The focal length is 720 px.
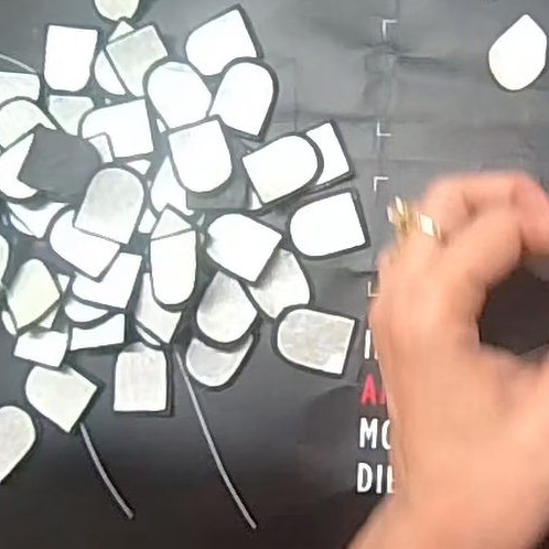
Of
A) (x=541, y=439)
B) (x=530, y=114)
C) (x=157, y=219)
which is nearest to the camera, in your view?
(x=541, y=439)

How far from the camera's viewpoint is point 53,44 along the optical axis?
34.7 centimetres

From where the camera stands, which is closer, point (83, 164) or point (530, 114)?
point (530, 114)

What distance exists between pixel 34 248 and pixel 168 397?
9.0cm

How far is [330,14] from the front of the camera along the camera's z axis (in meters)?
0.32

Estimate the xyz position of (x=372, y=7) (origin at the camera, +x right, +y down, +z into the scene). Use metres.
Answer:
(0.044, -0.120, 0.314)

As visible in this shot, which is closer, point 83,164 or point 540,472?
point 540,472

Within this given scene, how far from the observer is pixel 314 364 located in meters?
0.31

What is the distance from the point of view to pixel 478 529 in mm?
209

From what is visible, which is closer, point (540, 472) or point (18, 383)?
point (540, 472)

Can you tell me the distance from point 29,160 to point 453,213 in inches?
8.02

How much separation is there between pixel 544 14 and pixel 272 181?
13.8 cm

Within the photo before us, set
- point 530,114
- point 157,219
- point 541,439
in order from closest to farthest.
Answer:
point 541,439, point 530,114, point 157,219

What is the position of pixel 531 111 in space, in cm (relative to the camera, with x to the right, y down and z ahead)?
(11.2, -7.1, 29.9)

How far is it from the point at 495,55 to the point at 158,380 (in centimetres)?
20.4

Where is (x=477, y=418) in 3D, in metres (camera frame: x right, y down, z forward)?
(0.058, 0.041, 0.204)

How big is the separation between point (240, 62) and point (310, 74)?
1.25 inches

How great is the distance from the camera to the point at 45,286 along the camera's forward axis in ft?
1.11

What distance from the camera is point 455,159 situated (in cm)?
30.7

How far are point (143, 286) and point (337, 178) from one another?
0.320 ft

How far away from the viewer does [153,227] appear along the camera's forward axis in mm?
330

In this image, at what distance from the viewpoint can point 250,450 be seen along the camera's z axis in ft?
1.08

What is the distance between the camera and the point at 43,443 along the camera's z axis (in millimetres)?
347
